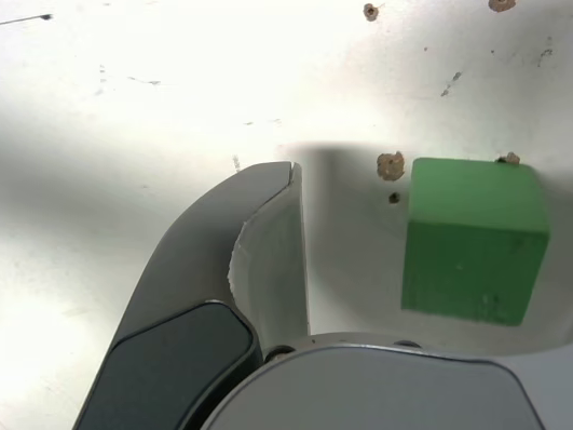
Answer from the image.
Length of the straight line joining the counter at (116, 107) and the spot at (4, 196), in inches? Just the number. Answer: 4.2
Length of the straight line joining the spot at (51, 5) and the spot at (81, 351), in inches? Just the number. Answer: 9.8
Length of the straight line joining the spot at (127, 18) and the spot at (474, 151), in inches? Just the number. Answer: 5.4
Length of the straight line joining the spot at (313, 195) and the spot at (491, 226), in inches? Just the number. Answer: 3.1
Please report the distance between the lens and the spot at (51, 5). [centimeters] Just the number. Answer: 16.1
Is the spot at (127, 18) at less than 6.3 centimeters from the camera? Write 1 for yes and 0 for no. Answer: 0
